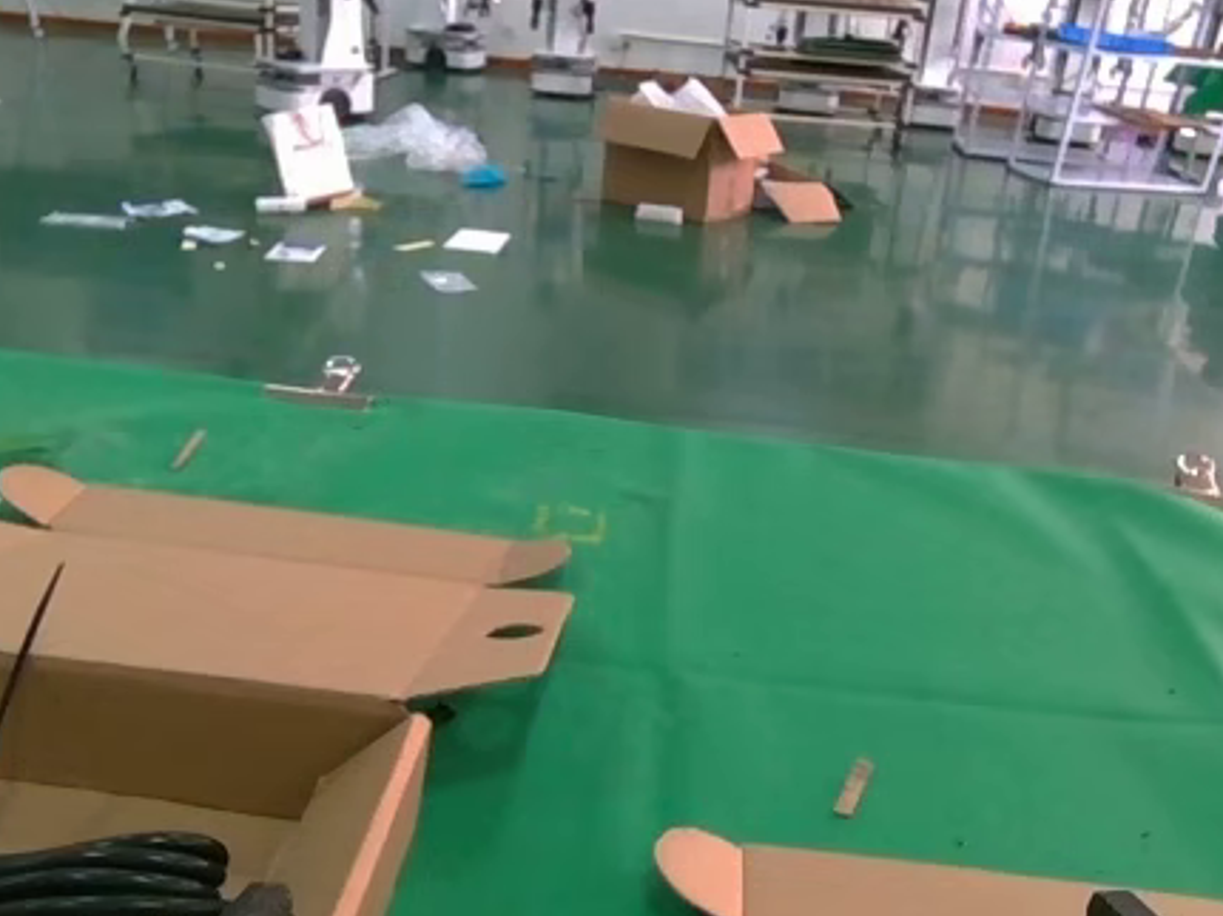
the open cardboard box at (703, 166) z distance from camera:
154.0 inches
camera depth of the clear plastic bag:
179.8 inches
